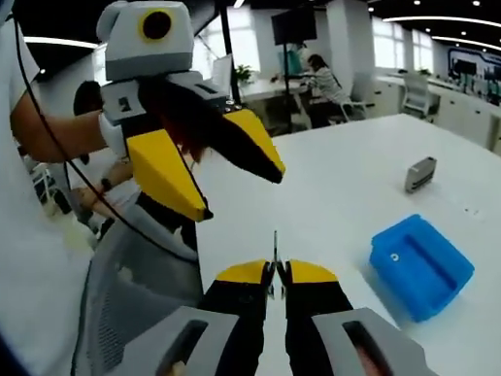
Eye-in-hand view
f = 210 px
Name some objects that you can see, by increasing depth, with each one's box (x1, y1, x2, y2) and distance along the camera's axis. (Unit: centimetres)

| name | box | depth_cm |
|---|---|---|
| blue plastic tray | [370, 215, 474, 322] | 24.3 |
| white office chair | [212, 54, 232, 95] | 79.4 |
| black monitor | [272, 7, 317, 46] | 155.4 |
| white office chair | [341, 73, 373, 121] | 214.1 |
| white office chair | [402, 72, 431, 119] | 228.7 |
| white cabinet | [375, 82, 402, 117] | 282.9 |
| green potted plant | [235, 64, 252, 85] | 292.3 |

